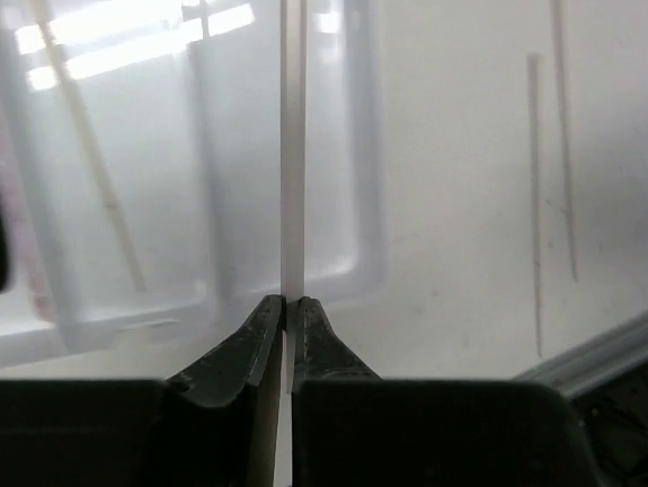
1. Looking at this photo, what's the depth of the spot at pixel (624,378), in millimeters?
It's 402 millimeters away.
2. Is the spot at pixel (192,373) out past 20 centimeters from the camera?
no
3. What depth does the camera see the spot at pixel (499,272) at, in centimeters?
The spot at pixel (499,272) sits about 32.7 centimeters away.
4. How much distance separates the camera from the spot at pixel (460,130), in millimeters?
It's about 284 millimeters away.
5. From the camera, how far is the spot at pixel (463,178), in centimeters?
It's roughly 29.6 centimeters from the lens.
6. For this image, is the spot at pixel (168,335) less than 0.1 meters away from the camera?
no
